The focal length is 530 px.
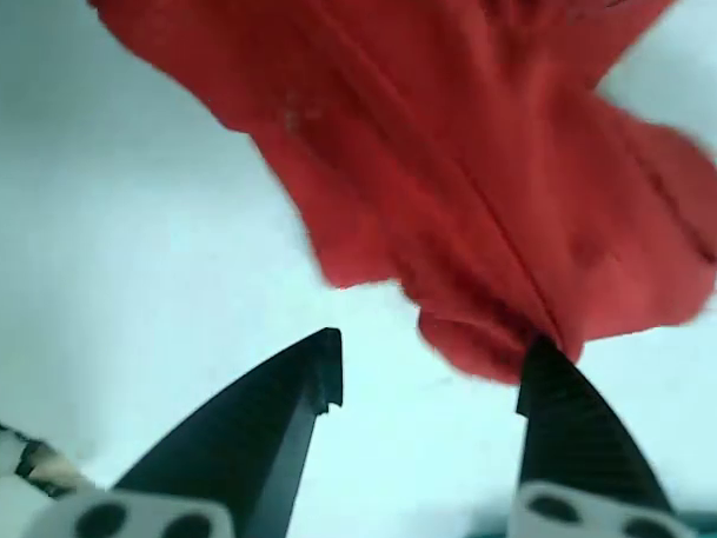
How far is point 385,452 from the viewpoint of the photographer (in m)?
0.21

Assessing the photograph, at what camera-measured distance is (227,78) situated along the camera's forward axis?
0.14 metres

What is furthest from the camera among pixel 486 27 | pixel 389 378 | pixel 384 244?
pixel 389 378

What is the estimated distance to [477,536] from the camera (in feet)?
0.74

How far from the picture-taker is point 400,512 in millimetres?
225

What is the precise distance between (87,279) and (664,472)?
219mm

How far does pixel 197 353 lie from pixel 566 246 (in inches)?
5.21

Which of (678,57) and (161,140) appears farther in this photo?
(161,140)

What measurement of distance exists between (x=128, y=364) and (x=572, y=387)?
0.16 meters

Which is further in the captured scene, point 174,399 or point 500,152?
point 174,399

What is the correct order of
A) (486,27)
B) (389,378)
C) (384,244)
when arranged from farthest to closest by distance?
1. (389,378)
2. (384,244)
3. (486,27)

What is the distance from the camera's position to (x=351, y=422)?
0.20 meters

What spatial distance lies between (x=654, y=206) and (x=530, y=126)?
0.127 feet

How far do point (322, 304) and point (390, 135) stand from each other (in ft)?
0.21

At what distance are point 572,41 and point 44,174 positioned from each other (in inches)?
6.15

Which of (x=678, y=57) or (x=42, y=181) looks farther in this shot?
(x=42, y=181)

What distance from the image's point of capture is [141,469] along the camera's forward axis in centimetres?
8.5

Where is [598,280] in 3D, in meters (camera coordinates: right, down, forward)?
(0.065, 0.003, 0.142)

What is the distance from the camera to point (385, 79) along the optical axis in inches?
5.24

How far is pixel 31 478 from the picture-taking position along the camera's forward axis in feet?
0.81

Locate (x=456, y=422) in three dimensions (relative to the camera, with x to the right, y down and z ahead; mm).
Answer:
(36, 57, 196)

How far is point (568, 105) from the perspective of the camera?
0.428ft

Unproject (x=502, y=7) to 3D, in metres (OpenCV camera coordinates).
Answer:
(0.033, -0.060, 0.122)
